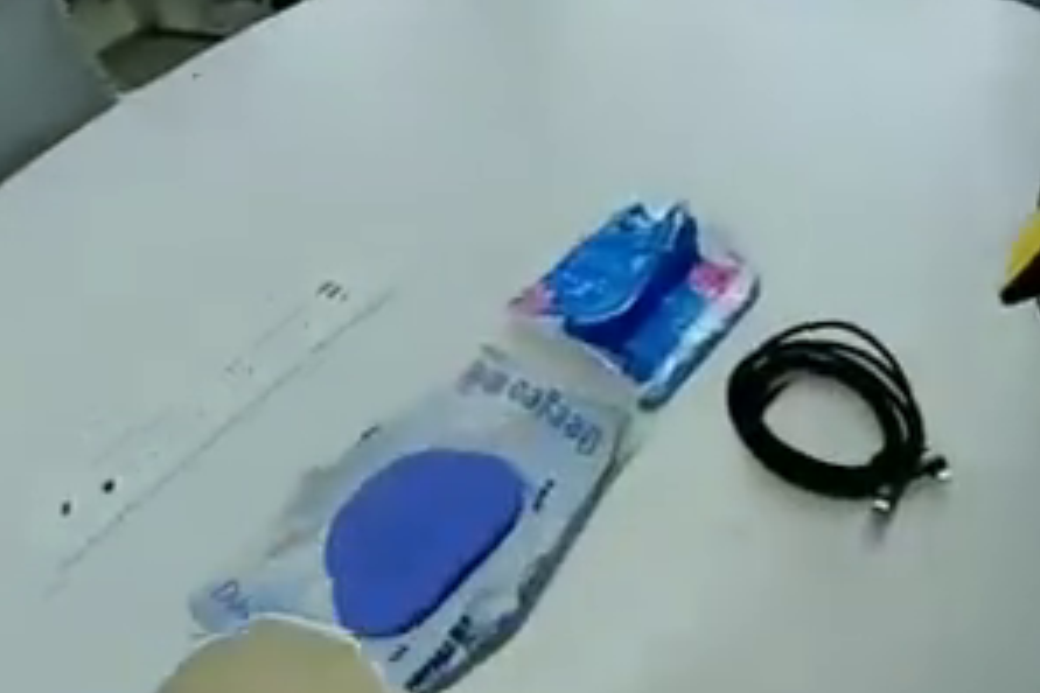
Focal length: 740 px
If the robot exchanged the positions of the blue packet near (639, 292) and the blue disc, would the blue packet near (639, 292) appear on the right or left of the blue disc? left
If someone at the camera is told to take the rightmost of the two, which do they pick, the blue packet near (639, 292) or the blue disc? the blue packet
